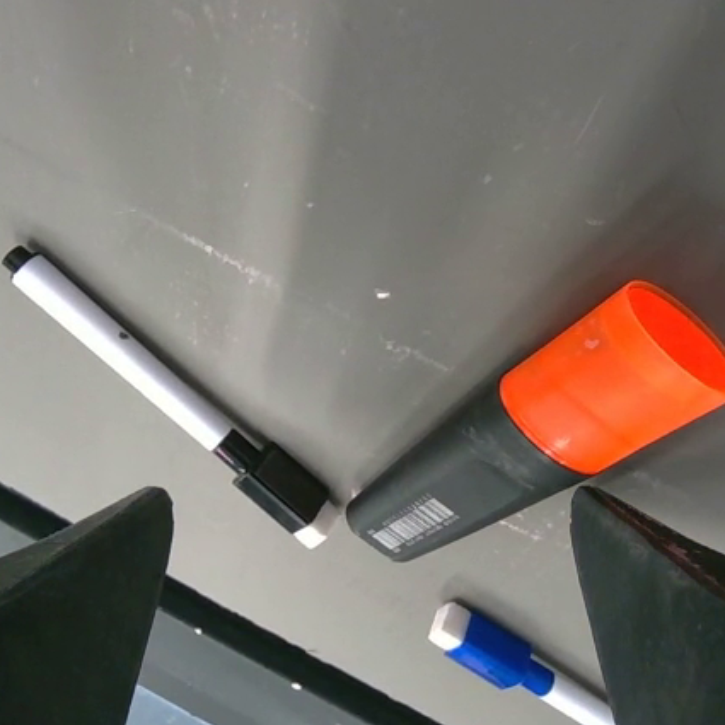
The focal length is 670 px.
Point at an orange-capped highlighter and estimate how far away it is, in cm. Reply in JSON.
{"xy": [635, 369], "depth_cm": 10.6}
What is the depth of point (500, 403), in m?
0.127
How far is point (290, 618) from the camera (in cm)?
26.5
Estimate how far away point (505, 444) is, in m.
0.130
